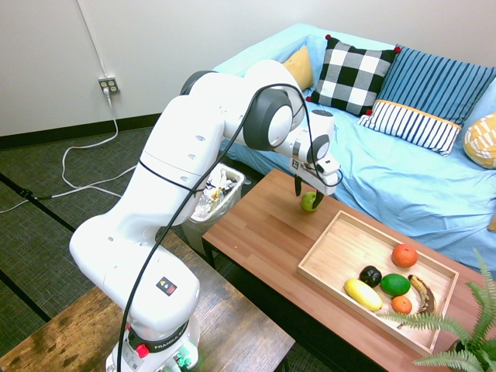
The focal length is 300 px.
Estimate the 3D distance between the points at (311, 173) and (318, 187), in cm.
5.0
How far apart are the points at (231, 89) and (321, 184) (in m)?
0.574
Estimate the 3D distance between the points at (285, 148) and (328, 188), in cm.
20.4
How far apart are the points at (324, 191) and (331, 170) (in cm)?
7.9
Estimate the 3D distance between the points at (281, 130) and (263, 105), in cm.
5.3
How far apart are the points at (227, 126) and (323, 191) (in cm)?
56.4
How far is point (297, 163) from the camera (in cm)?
106.7
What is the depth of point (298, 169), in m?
1.070
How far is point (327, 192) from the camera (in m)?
0.977
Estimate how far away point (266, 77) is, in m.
0.567
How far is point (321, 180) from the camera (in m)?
0.987
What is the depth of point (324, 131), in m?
0.885
